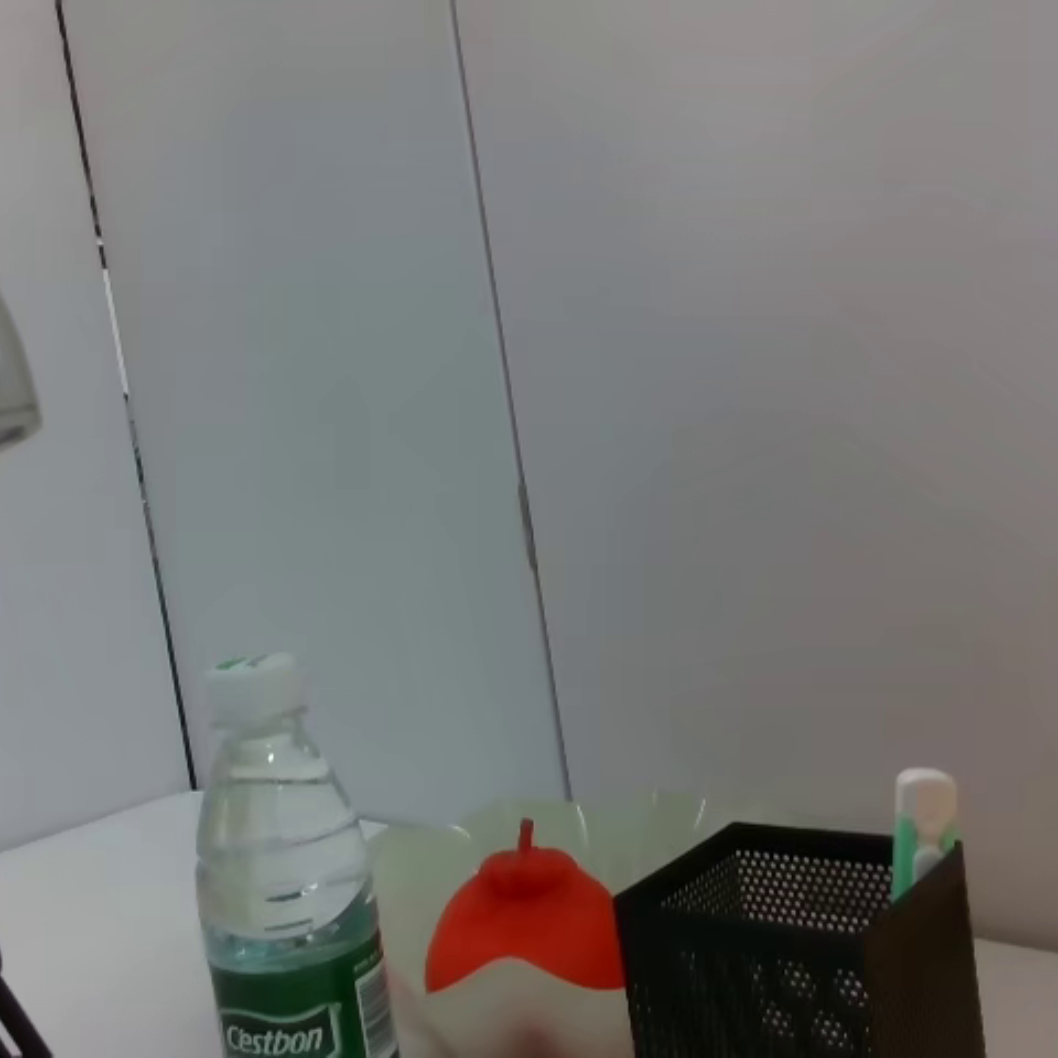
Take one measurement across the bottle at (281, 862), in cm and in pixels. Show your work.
Actual size ≈ 5.8 cm
Edge pixels: (196, 876), (366, 850)
Apparent size = √((366 − 196)² + (876 − 850)²) = 172 px
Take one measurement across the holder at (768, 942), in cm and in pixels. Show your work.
Actual size ≈ 9.5 cm
Edge pixels: (622, 941), (970, 941)
Apparent size = 970 − 622 = 348 px
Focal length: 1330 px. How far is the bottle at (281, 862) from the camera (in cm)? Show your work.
Depth = focal length × actual size / apparent size = 1330 × 5.8 / 172 = 44.8 cm
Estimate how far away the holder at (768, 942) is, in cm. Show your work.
Depth = focal length × actual size / apparent size = 1330 × 9.5 / 348 = 36.3 cm
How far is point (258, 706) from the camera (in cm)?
44.1
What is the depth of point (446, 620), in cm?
77.9
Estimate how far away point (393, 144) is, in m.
0.74
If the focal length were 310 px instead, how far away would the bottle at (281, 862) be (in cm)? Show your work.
Depth = focal length × actual size / apparent size = 310 × 5.8 / 172 = 10.5 cm
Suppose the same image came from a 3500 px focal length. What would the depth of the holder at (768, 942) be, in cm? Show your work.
Depth = focal length × actual size / apparent size = 3500 × 9.5 / 348 = 95.5 cm
